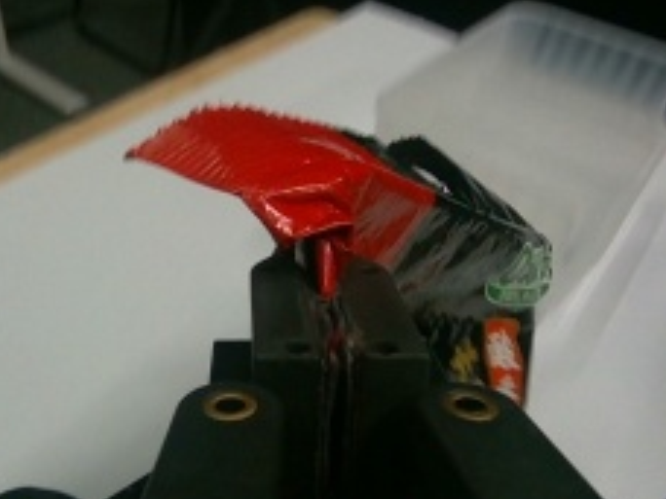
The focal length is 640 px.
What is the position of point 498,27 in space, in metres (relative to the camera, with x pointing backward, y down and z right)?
(-0.495, -0.163, 0.119)

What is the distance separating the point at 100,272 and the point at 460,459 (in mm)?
330

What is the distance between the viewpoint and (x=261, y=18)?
1.529 metres

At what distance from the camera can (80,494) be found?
25.9cm

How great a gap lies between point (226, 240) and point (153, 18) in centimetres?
195.4

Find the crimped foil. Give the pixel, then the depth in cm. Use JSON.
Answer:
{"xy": [287, 188], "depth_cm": 9.5}

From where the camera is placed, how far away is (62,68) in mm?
1792

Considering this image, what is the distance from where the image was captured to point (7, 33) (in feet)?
6.231

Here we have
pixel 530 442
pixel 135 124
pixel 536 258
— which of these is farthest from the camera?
pixel 135 124

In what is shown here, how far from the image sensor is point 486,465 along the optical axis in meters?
0.064

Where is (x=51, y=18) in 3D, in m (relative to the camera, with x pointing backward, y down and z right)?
(-2.022, -0.758, -0.926)

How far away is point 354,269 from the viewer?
0.100 meters

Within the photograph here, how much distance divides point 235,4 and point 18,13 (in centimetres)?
92.9

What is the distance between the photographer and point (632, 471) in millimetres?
322

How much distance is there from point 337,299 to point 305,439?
0.073 feet

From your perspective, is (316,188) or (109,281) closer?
(316,188)

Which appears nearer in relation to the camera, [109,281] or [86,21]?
[109,281]

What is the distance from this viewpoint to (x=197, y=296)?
0.358 m
